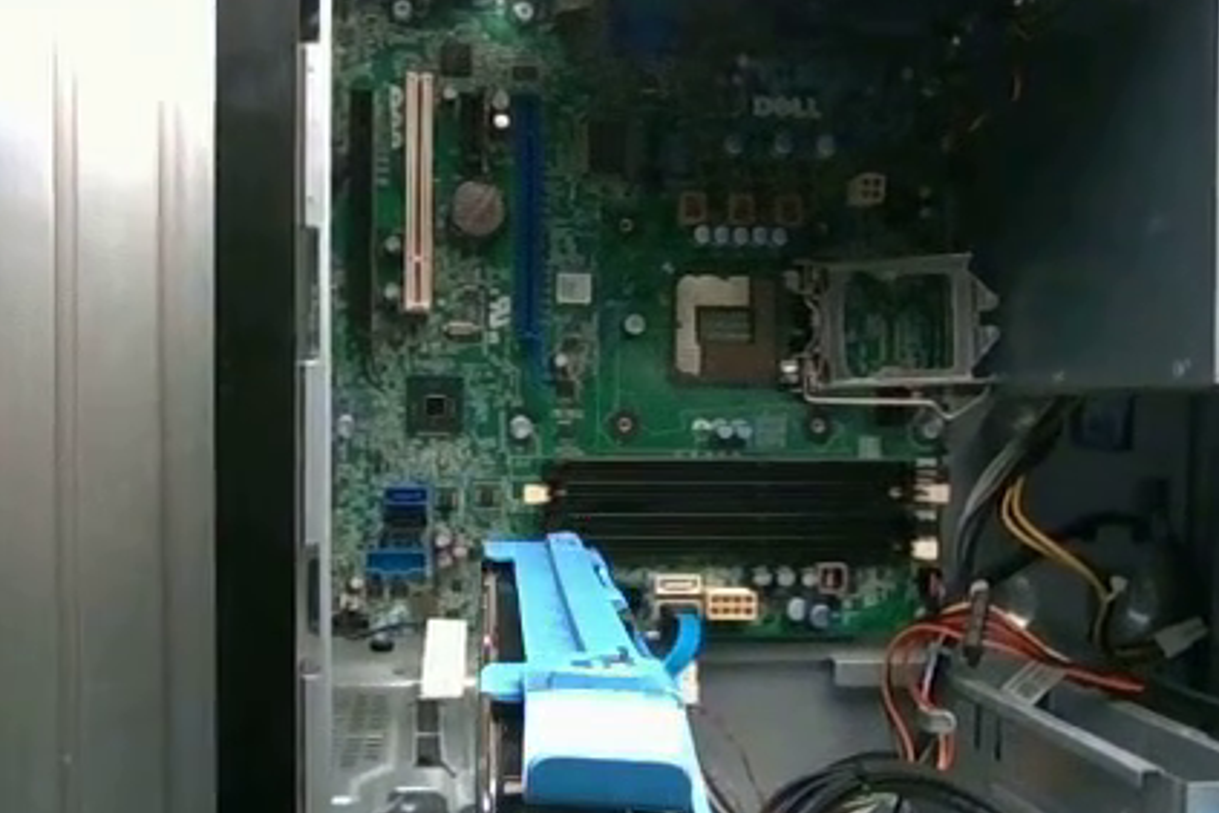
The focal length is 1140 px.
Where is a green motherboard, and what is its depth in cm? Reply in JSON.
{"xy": [655, 307], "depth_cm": 43.0}
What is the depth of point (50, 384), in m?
0.433
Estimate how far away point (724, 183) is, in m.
0.431
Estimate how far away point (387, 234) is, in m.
0.420
